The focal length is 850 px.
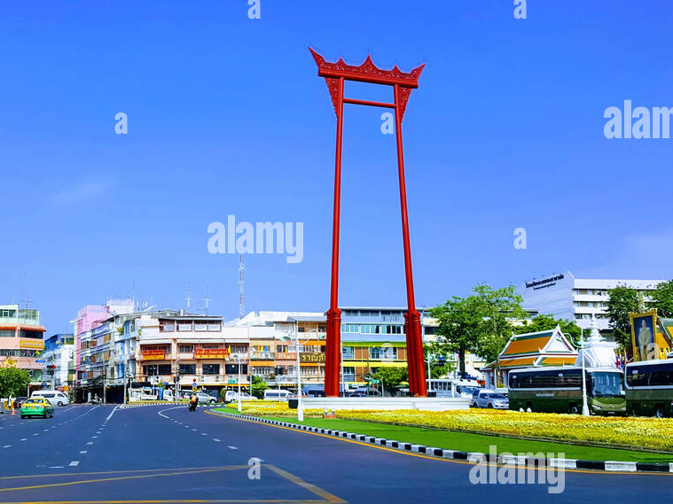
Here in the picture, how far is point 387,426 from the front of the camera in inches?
1383

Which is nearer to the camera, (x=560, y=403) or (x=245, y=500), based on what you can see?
(x=245, y=500)

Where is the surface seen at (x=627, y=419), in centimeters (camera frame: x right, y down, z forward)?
(1117, 649, 3374)

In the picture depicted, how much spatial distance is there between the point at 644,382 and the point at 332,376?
18.1 m

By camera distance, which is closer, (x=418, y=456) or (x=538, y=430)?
(x=418, y=456)

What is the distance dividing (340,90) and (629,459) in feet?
133

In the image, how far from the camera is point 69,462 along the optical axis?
1868cm

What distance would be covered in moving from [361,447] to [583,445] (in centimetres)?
606

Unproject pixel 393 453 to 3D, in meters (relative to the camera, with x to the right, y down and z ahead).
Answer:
(1.45, 5.23, 22.00)

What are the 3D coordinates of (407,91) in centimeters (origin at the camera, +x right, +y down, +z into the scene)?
(460, -1057, 5698)

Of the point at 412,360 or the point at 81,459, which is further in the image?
the point at 412,360

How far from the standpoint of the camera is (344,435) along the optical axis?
101 feet

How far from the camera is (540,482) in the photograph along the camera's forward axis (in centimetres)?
1446

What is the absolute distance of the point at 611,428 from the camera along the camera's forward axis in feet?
87.4

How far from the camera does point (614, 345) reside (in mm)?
73403

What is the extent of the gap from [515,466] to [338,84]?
40.9 meters

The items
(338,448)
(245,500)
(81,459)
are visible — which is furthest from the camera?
(338,448)

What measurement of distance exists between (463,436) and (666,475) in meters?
11.8

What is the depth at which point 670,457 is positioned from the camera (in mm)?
18415

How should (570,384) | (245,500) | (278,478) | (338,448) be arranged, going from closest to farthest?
(245,500)
(278,478)
(338,448)
(570,384)

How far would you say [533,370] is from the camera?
54457 mm

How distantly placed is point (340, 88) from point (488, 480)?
4329 centimetres

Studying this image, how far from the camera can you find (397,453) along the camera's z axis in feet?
73.3
